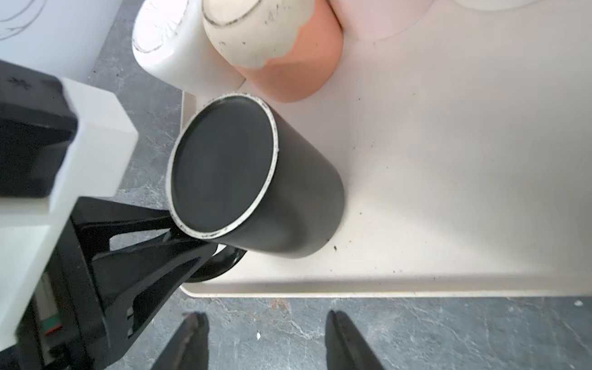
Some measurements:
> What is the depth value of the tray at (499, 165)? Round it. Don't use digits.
Twenty centimetres.
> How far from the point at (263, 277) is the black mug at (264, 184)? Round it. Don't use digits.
Thirteen centimetres.
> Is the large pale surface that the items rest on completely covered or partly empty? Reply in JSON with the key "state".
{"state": "partly empty"}
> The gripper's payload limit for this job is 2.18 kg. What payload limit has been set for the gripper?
The gripper's payload limit is 2.18 kg.
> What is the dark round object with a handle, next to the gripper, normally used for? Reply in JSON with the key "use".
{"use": "holding drinks"}
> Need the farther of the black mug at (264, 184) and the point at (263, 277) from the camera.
The point at (263, 277).
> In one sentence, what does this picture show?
A robot gripper is next to a dark mug on a pale tray, with several lighter-coloured mugs along the far side.
